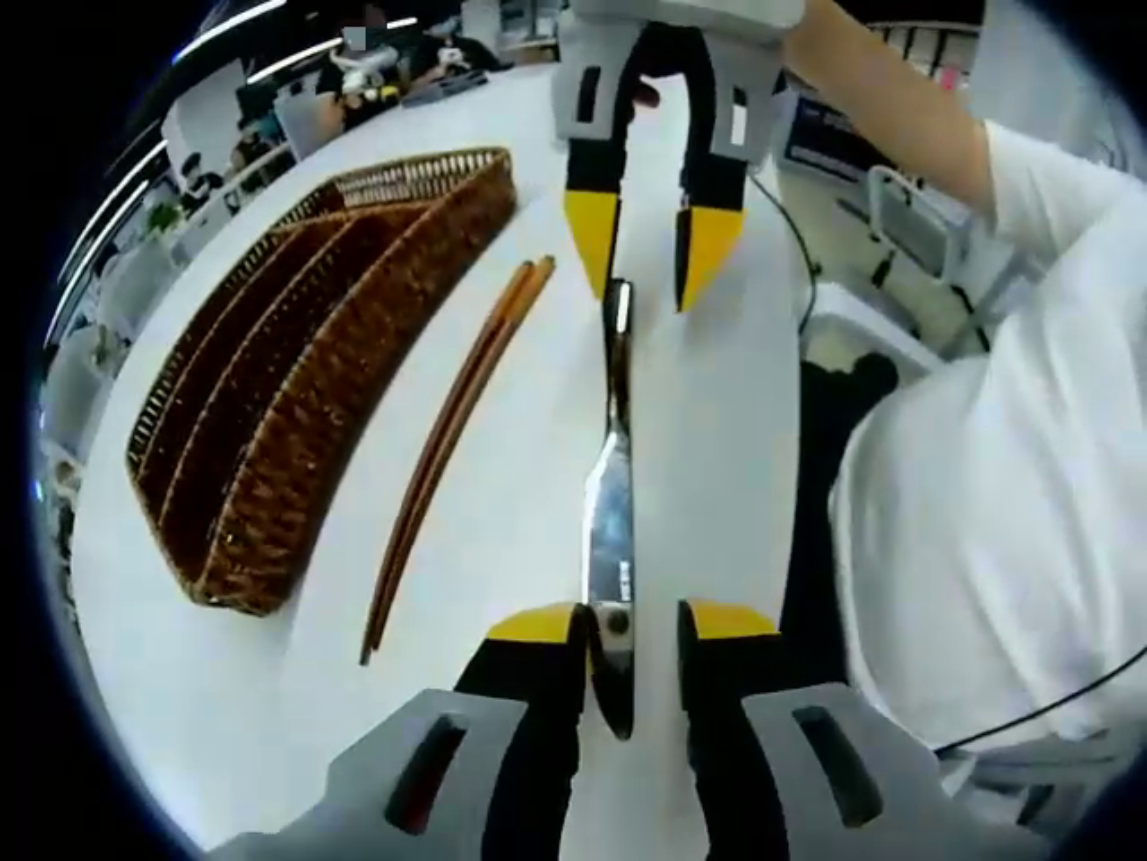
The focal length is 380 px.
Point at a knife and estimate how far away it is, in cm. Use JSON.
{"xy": [606, 524], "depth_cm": 14.2}
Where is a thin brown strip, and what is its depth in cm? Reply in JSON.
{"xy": [527, 282], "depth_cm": 20.1}
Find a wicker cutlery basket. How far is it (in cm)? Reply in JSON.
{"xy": [427, 210], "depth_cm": 18.2}
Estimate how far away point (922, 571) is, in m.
0.147
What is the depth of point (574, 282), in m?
0.206
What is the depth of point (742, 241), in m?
0.237
